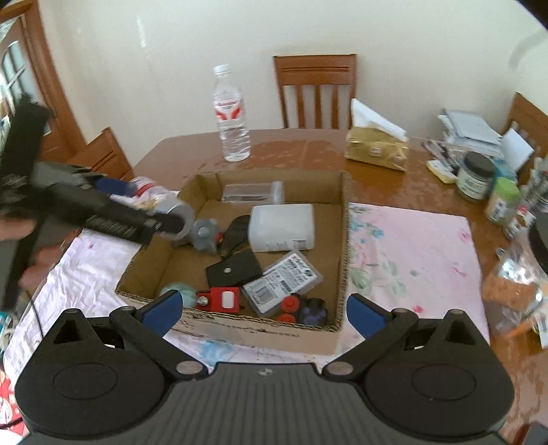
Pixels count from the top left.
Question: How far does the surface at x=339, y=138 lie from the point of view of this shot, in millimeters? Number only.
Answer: 584

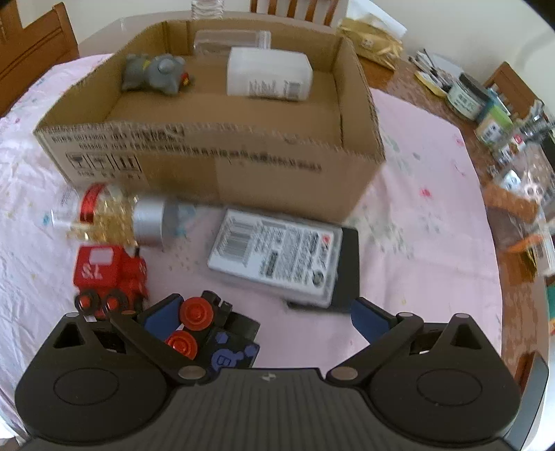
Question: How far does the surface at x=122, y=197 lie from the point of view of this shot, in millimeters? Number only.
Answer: 146

